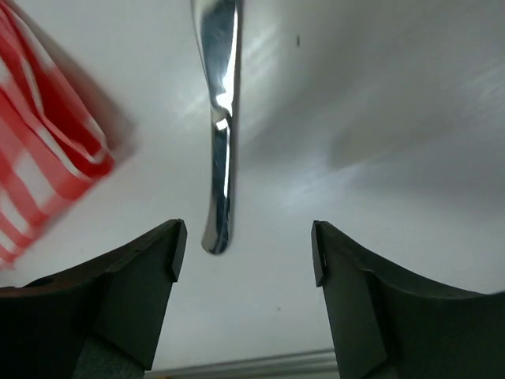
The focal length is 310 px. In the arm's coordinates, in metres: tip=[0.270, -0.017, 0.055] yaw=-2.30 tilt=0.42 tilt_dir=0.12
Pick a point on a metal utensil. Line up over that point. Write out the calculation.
Metal utensil: pixel (216, 17)
Where the gripper would land: (271, 183)
Offset right in the image ≈ -0.026 m
Offset up in the image ≈ 0.086 m
Image right, in the arm's axes = (cos(yaw), sin(yaw)) = (cos(-2.30), sin(-2.30)) = (-0.666, -0.746)
Image up, in the arm's axes = (-sin(yaw), cos(yaw)) = (0.746, -0.666)
Move = offset right × image right + offset up × image up = -0.026 × (-0.666, -0.746) + 0.086 × (0.746, -0.666) = (0.081, -0.038) m
New position = tip + move = (0.270, -0.017) + (0.081, -0.038) = (0.351, -0.055) m
Length of the move = √(0.081² + (-0.038)²) = 0.089 m
Lined up before the move (within 0.02 m)? 0.089 ≥ 0.02, so no
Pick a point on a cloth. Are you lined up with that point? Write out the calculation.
Cloth: pixel (55, 154)
Where the gripper would land: (271, 183)
Offset right in the image ≈ -0.118 m
Offset up in the image ≈ 0.017 m
Image right, in the arm's axes = (cos(yaw), sin(yaw)) = (cos(-2.30), sin(-2.30)) = (-0.666, -0.746)
Image up, in the arm's axes = (-sin(yaw), cos(yaw)) = (0.746, -0.666)
Move = offset right × image right + offset up × image up = -0.118 × (-0.666, -0.746) + 0.017 × (0.746, -0.666) = (0.091, 0.077) m
New position = tip + move = (0.270, -0.017) + (0.091, 0.077) = (0.361, 0.060) m
Length of the move = √(0.091² + 0.077²) = 0.119 m
Lined up (within 0.02 m)? 0.119 ≥ 0.02, so no
